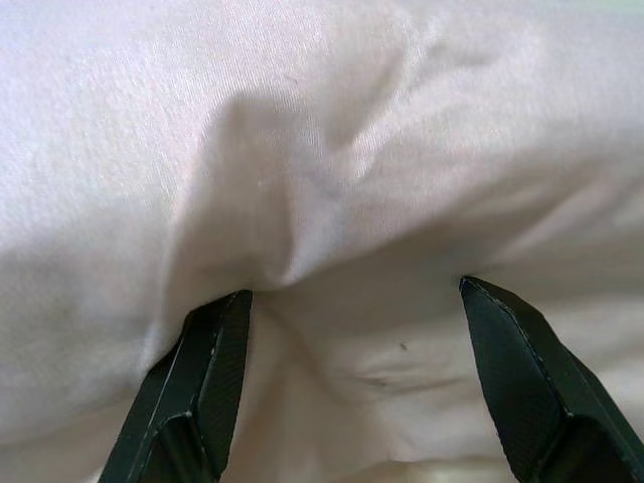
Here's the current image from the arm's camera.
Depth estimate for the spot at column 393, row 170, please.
76 mm.
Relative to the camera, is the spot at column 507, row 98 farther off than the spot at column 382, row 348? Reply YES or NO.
NO.
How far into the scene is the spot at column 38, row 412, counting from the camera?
73 mm.
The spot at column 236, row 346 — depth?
83 mm.
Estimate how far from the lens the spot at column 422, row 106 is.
76 mm.
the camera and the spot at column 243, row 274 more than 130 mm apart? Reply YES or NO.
NO.
